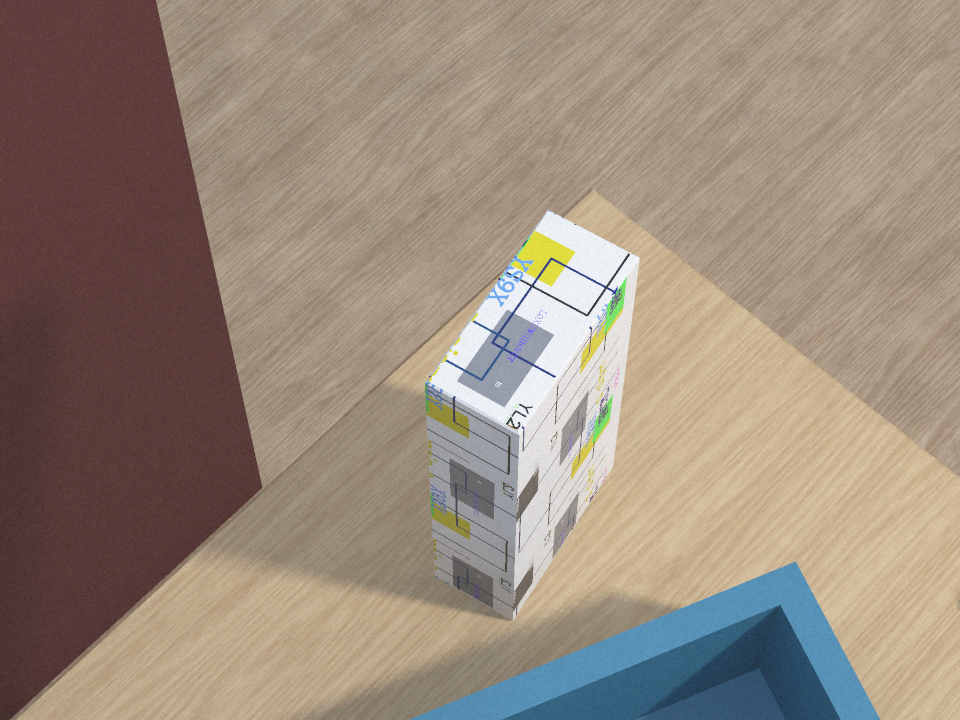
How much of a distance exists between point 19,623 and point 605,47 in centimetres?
83.0

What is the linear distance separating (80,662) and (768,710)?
11.26 inches

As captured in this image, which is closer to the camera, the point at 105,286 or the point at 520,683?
the point at 520,683

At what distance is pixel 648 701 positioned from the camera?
2.843ft

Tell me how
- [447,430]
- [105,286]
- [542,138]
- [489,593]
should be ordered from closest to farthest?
[447,430] → [489,593] → [105,286] → [542,138]

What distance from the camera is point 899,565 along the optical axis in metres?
0.916

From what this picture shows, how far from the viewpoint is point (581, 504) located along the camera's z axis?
2.997ft

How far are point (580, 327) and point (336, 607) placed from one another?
0.684ft

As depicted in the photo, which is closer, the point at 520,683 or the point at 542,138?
the point at 520,683

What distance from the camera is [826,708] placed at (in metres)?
0.819

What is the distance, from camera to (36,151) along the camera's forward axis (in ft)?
4.224

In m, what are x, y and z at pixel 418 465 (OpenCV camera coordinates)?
(-0.027, 0.046, 0.938)

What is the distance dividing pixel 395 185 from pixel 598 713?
1.245 meters

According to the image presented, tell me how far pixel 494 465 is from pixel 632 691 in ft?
0.414

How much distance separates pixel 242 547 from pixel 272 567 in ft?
0.053

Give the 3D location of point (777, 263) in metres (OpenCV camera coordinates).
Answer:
(0.278, -0.090, 2.011)

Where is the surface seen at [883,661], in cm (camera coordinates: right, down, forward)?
(16.8, 12.6, 89.6)

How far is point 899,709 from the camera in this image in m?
0.886

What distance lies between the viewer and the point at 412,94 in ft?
6.892

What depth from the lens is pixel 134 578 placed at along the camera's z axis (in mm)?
1816

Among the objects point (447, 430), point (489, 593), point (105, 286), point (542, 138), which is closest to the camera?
point (447, 430)

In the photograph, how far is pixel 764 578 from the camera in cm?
83.3
